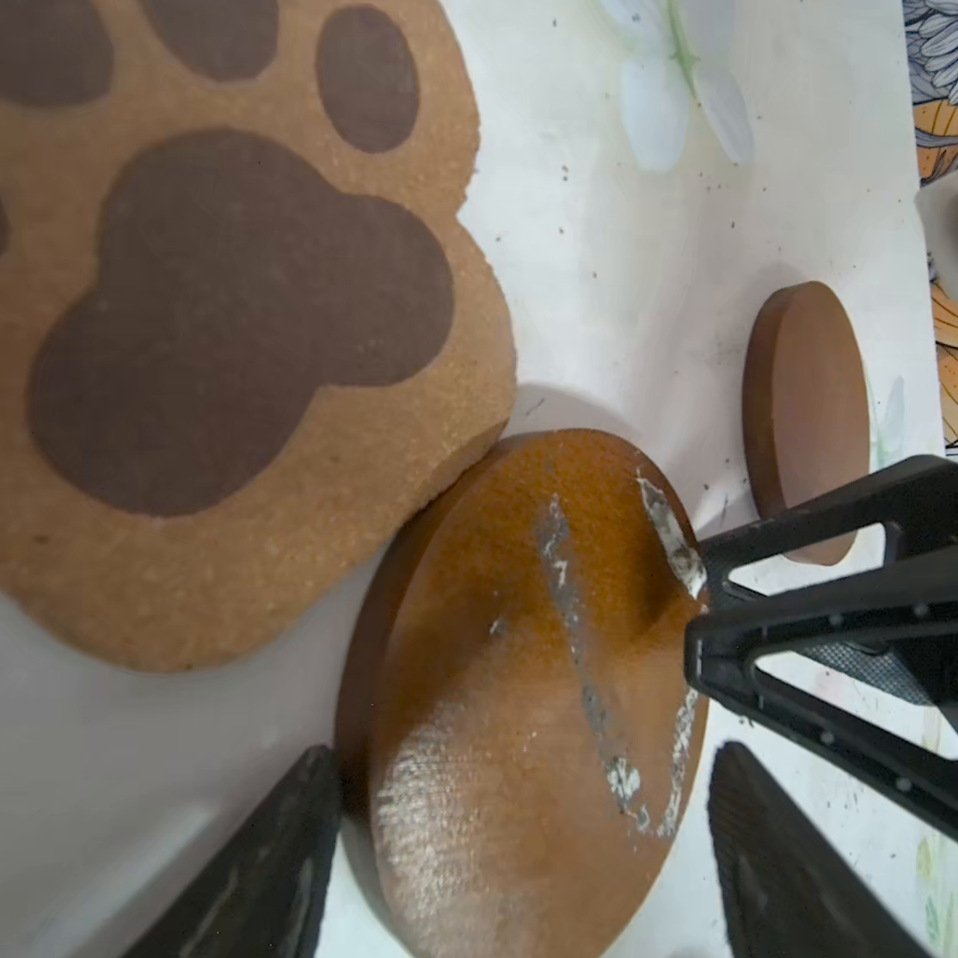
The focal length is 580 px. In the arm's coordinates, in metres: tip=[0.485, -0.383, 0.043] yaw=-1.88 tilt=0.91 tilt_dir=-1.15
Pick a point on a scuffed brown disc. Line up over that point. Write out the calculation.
Scuffed brown disc: pixel (518, 709)
Where the gripper would land: (469, 760)
Gap right in the image ≈ 0.012 m
Gap up in the image ≈ 0.006 m
Image right, in the arm's axes = (cos(yaw), sin(yaw)) = (cos(-1.88), sin(-1.88)) = (-0.304, -0.953)
Image up, in the arm's axes = (-sin(yaw), cos(yaw)) = (0.953, -0.304)
Move = gap right · image right + gap up · image up = 0.012 · (-0.304, -0.953) + 0.006 · (0.953, -0.304) = (0.002, -0.013) m
Goal = tip + move = (0.485, -0.383) + (0.002, -0.013) = (0.487, -0.396) m
Length of the move = √(0.002² + (-0.013)²) = 0.013 m
Already lined up (within 0.02 m)? 0.013 < 0.02, so yes
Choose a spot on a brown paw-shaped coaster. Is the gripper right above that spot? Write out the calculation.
Brown paw-shaped coaster: pixel (106, 264)
Where the gripper would land: (469, 760)
Gap right in the image ≈ -0.057 m
Gap up in the image ≈ 0.072 m
Image right, in the arm's axes = (cos(yaw), sin(yaw)) = (cos(-1.88), sin(-1.88)) = (-0.304, -0.953)
Image up, in the arm's axes = (-sin(yaw), cos(yaw)) = (0.953, -0.304)
Move = gap right · image right + gap up · image up = -0.057 · (-0.304, -0.953) + 0.072 · (0.953, -0.304) = (0.086, 0.032) m
Goal = tip + move = (0.485, -0.383) + (0.086, 0.032) = (0.571, -0.351) m
Length of the move = √(0.086² + 0.032²) = 0.092 m
Lined up (within 0.02 m)? 0.092 ≥ 0.02, so no
